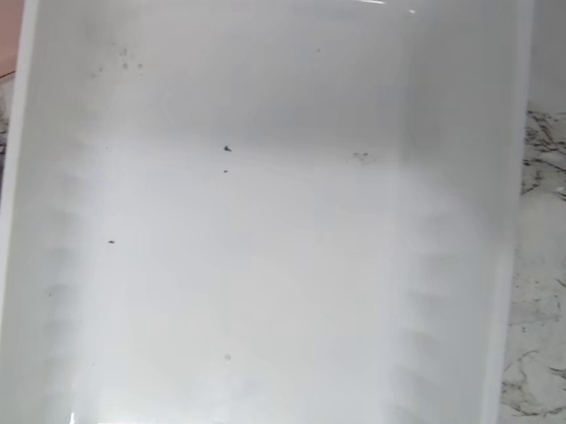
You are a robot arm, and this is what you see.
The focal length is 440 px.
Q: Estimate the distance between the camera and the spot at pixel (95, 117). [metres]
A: 0.266 m
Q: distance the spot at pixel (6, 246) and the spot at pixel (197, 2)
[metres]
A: 0.185 m
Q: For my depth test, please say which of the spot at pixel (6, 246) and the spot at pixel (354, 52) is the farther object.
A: the spot at pixel (354, 52)
